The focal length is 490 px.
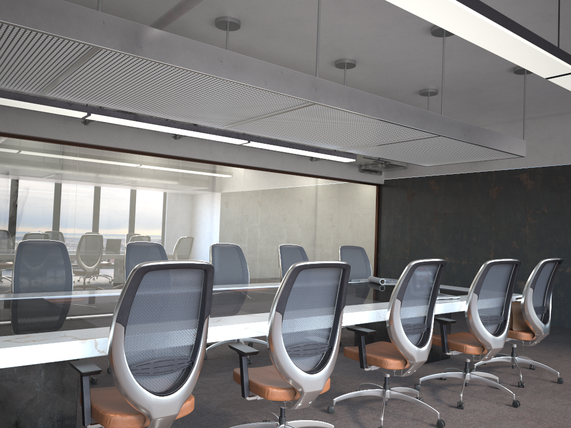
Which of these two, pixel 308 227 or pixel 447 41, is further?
pixel 308 227

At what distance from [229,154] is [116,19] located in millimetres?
5437

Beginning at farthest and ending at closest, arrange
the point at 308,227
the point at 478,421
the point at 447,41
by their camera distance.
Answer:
1. the point at 308,227
2. the point at 447,41
3. the point at 478,421

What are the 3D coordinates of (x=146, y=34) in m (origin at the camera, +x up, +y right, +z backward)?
(1.05, -0.81, -2.90)

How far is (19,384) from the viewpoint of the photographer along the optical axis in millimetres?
2774

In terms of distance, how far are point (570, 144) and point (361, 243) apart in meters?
4.25

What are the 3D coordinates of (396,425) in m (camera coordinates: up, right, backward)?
(-1.46, 0.77, -3.42)

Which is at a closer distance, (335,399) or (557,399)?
(335,399)

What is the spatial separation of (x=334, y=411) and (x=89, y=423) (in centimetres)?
187

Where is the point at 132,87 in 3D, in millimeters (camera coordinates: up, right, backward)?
(915, -1104, -3567)

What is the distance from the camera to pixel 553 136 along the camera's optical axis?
795 centimetres

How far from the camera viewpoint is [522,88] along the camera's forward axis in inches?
261

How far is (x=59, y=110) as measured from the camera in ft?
16.3

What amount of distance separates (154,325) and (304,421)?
4.08 ft

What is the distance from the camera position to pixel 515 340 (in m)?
4.74

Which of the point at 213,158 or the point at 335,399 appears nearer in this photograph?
the point at 335,399

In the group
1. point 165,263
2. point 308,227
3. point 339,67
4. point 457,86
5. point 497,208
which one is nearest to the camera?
point 165,263

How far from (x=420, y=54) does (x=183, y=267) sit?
437 centimetres

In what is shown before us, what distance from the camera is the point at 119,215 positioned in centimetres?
720

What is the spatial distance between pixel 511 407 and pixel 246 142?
4.17m

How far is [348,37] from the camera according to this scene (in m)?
5.12

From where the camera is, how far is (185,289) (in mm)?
2348

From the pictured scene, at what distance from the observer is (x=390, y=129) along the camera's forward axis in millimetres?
4639
